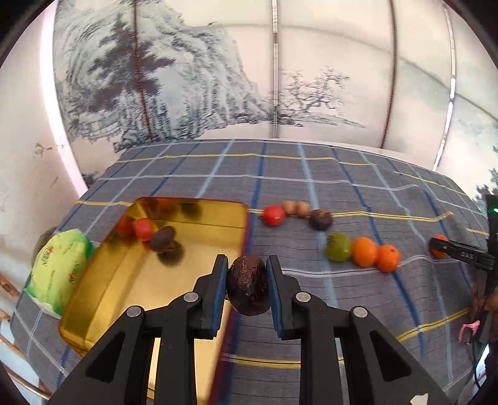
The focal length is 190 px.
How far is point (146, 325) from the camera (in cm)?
6.0
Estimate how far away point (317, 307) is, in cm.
6.7
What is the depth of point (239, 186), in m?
0.368
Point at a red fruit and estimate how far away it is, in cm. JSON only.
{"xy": [274, 215], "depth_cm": 27.0}
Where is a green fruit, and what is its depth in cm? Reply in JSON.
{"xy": [339, 250], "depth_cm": 21.3}
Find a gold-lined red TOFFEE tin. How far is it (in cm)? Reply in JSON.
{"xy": [124, 289], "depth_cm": 19.5}
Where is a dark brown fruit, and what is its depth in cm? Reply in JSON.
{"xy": [247, 285], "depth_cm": 9.8}
